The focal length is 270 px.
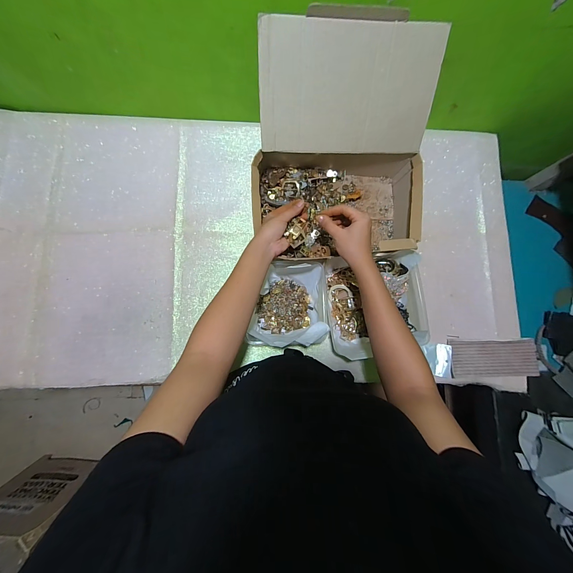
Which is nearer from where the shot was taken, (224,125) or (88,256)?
(88,256)

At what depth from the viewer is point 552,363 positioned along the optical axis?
2.420ft

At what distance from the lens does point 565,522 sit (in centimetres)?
65.4

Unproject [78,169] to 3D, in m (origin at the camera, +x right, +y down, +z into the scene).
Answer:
(-0.472, -0.265, 0.605)

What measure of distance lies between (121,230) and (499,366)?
0.885 m

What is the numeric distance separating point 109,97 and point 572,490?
139.9cm

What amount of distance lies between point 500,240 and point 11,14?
3.345 feet

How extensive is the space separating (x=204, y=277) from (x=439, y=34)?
601 millimetres

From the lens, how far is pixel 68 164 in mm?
605

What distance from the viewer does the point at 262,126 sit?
48.5cm

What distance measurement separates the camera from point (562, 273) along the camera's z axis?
30.42 inches

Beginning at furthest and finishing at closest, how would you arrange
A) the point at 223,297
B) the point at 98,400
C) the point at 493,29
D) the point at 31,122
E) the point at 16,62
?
the point at 98,400 → the point at 31,122 → the point at 16,62 → the point at 493,29 → the point at 223,297

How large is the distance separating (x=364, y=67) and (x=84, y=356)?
76.3 centimetres

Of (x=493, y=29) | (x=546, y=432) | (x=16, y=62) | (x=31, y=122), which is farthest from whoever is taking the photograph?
(x=546, y=432)

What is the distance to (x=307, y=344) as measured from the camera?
48.2cm

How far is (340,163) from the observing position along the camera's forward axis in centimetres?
59.1

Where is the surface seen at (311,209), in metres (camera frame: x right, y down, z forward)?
(0.052, -0.164, 0.568)

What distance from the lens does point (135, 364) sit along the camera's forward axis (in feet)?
1.792

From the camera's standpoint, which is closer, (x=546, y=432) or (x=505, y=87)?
(x=505, y=87)

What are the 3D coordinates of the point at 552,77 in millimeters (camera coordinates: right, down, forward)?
(526, -412, 526)

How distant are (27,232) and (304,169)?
24.17 inches

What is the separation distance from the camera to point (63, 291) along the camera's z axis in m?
0.561
